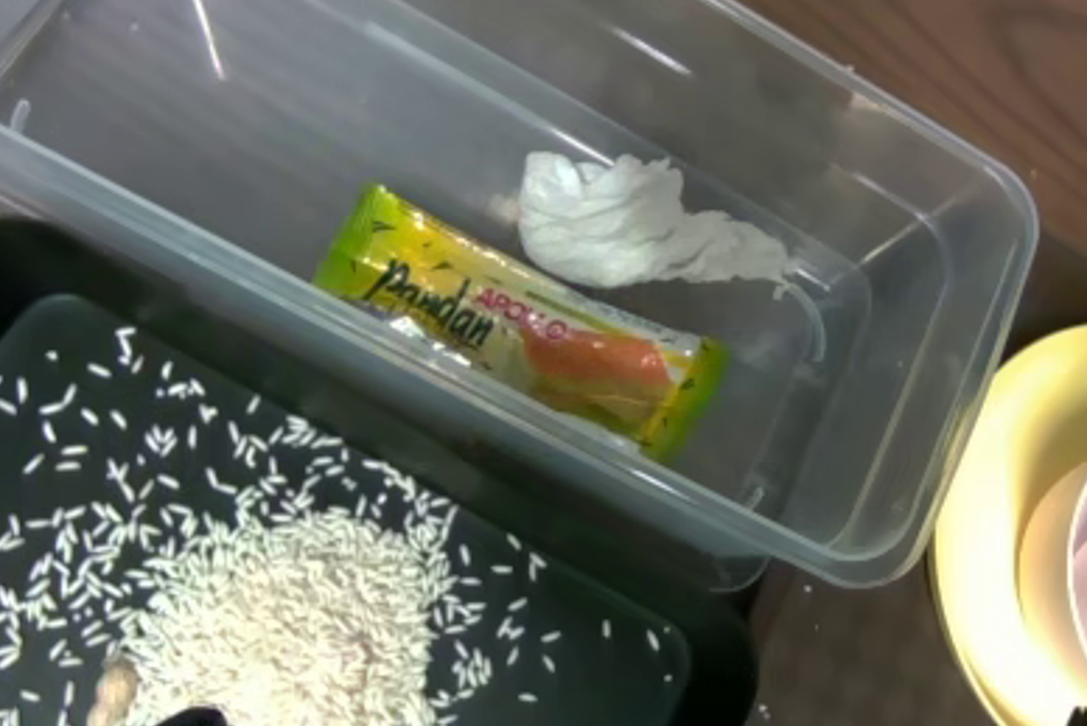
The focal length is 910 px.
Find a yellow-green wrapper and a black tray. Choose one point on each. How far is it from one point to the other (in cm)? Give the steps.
Yellow-green wrapper: pixel (620, 371), depth ≈ 31.0 cm
Black tray: pixel (9, 287), depth ≈ 27.9 cm
Difference in the image plane ≈ 19.0 cm
Depth difference = 31.0 - 27.9 = 3.1 cm
Total distance = √(difference in the image plane² + depth difference²) = √(19.0² + 3.1²) = 19.3 cm
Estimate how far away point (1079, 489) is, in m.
0.317
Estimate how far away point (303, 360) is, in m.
0.290
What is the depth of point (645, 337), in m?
0.311
